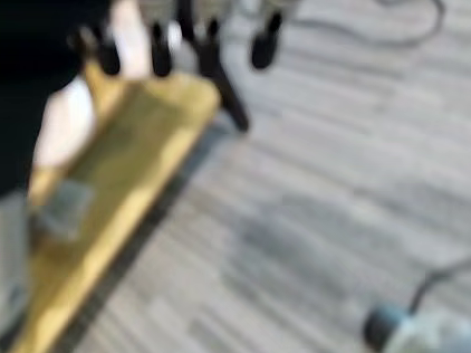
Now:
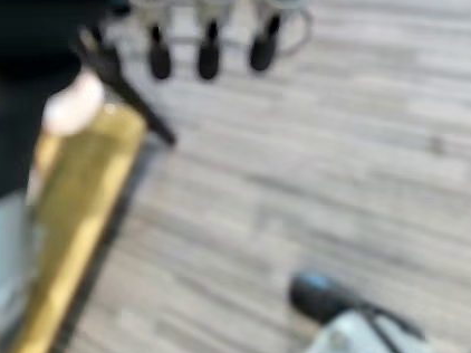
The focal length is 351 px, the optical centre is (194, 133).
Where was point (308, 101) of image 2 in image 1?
[425, 101]
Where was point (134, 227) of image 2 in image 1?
[185, 211]
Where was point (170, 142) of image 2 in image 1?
[242, 127]
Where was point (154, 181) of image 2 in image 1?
[217, 165]
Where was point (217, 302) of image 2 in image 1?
[267, 318]
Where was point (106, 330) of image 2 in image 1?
[135, 315]
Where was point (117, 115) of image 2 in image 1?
[191, 86]
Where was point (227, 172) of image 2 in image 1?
[304, 169]
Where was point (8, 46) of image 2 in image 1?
on the gripper
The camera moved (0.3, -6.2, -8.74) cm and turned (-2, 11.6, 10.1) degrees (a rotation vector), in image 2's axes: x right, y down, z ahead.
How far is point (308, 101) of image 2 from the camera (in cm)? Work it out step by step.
In image 1: (425, 101)
Lens distortion: small
With the camera's turn undone = (425, 101) rotated by (2, -11.6, -10.1) degrees = (326, 62)
Shift in y = 62 - 101 = -39 px
Pixels from centre = 62 - 133 = -71 px
Depth = (focal length * move down - pixels from centre * move ahead) / shift = (351 * (-6.2) - (-71) * (-8.74)) / (-39) = (-2176.2 - 620.54) / (-39) = -2796.74 / (-39) = 71.7 cm
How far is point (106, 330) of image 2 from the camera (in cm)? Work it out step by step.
In image 1: (135, 315)
Lens distortion: small
With the camera's turn undone = (135, 315) rotated by (2, -11.6, -10.1) degrees = (94, 322)
Shift in x = 94 - 106 = -12 px
Pixels from centre = 94 - 194 = -100 px
Depth = (focal length * move right - pixels from centre * move ahead) / shift = (351 * 0.3 - (-100) * (-8.74)) / (-12) = (105.3 - 874) / (-12) = -768.7 / (-12) = 64.1 cm
